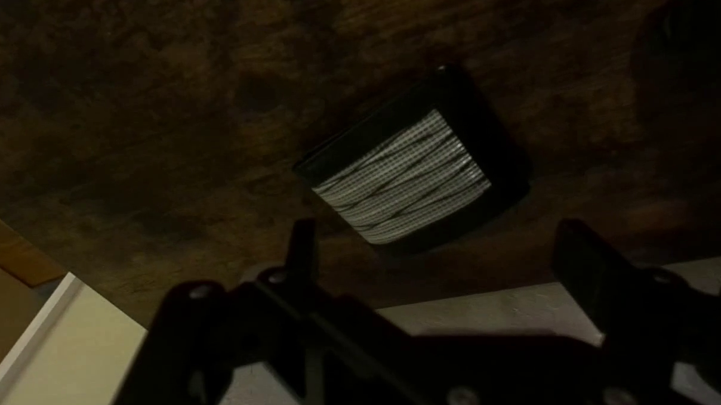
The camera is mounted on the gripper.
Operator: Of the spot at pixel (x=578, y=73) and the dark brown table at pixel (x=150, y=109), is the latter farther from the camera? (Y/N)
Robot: Y
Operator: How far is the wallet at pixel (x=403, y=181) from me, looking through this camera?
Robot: about 248 mm
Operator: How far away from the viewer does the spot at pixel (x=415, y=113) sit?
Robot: about 229 mm
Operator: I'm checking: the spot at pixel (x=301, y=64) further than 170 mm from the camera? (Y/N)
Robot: Y
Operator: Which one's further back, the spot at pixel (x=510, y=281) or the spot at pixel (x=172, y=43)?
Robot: the spot at pixel (x=510, y=281)
